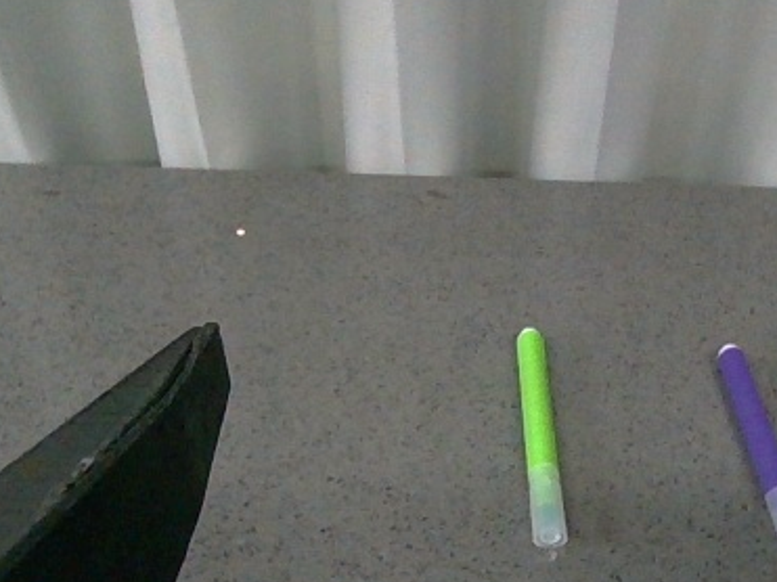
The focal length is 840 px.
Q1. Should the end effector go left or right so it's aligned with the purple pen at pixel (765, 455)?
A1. Hmm, right.

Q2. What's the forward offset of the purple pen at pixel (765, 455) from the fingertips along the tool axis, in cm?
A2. 22 cm.

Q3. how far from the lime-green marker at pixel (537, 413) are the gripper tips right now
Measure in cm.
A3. 35 cm in a straight line.

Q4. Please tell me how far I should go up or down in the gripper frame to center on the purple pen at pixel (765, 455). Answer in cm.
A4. Move 26 cm down.

